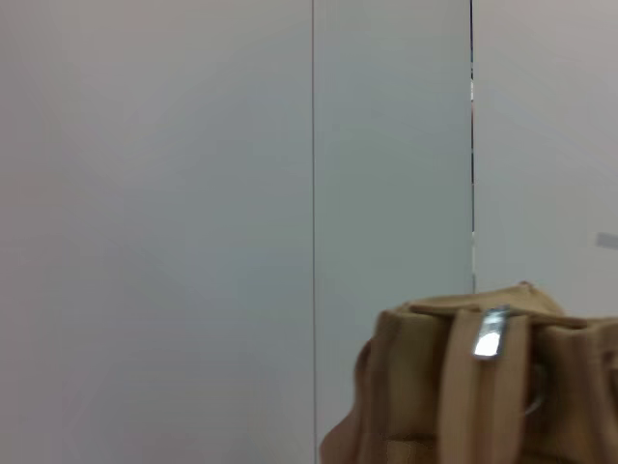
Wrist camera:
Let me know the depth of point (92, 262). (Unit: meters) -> 0.464 m
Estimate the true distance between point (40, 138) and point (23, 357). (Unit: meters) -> 0.158 m
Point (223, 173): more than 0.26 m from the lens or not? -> yes
